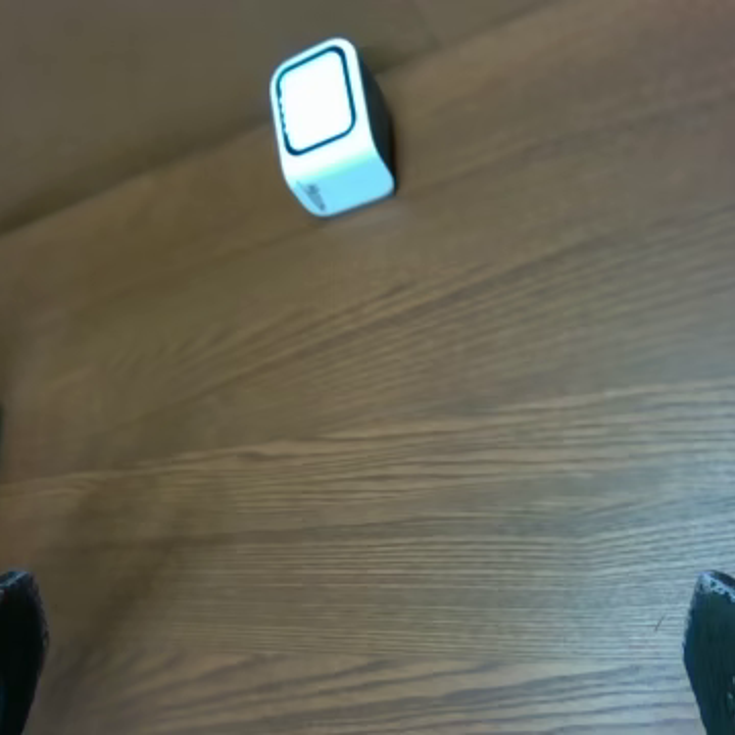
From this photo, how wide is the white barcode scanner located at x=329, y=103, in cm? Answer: 10.0 cm.
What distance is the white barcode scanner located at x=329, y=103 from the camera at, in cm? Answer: 56.7 cm.
